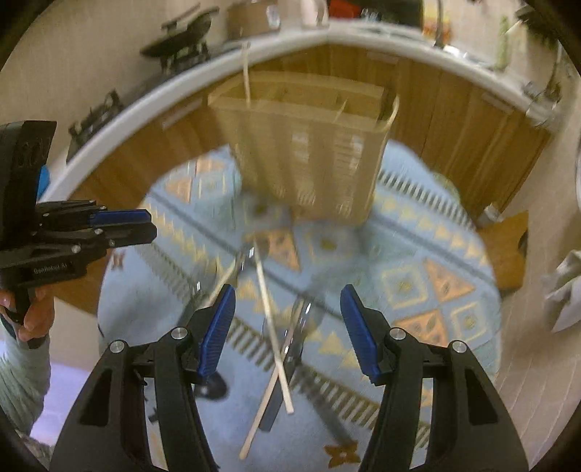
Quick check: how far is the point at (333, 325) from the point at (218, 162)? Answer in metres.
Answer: That's roughly 0.316 metres.
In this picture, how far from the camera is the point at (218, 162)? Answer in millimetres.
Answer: 364 millimetres, roughly.
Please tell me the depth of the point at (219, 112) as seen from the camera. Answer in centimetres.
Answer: Somewhere near 21.0 centimetres.
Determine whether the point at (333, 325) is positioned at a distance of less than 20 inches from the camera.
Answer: yes
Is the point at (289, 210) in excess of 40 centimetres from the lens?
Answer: no
